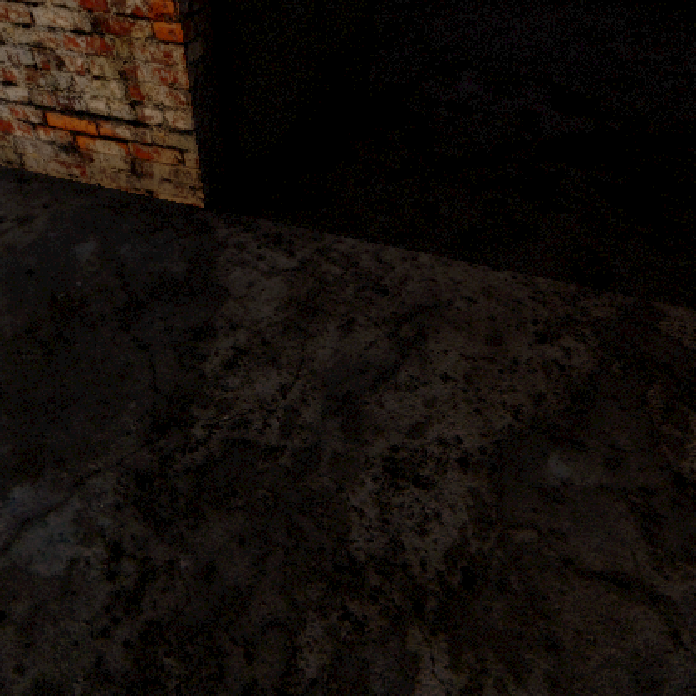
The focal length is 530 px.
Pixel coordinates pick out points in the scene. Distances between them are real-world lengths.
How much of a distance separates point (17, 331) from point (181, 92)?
1222 millimetres

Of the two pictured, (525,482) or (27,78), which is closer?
(525,482)

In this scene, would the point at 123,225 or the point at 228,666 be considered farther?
the point at 123,225

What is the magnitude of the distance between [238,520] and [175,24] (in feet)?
6.22

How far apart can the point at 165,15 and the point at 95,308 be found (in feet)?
4.01

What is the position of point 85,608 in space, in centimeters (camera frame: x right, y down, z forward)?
(-65, 64, 133)

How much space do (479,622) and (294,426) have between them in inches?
28.4

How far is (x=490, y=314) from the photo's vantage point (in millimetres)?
2180

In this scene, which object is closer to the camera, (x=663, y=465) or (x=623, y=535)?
(x=623, y=535)

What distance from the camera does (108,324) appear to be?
6.54ft

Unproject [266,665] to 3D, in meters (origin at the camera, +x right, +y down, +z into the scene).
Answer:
(-0.20, 0.72, 1.29)

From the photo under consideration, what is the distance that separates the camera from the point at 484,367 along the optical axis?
6.50 feet

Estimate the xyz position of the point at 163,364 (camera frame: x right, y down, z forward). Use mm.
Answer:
(-671, 54, 1877)

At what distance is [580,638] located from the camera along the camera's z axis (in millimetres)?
1403

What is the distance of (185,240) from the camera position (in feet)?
7.88

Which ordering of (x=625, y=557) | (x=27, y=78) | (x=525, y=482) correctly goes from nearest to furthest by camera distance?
1. (x=625, y=557)
2. (x=525, y=482)
3. (x=27, y=78)

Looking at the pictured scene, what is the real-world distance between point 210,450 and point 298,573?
1.49ft

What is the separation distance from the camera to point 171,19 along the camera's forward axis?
197 cm

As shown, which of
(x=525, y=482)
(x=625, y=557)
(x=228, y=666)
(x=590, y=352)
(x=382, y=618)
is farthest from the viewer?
(x=590, y=352)

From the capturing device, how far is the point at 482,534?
1557mm

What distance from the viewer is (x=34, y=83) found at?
2.36 meters

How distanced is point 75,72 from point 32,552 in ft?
6.76

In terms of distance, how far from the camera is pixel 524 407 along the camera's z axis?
187 centimetres
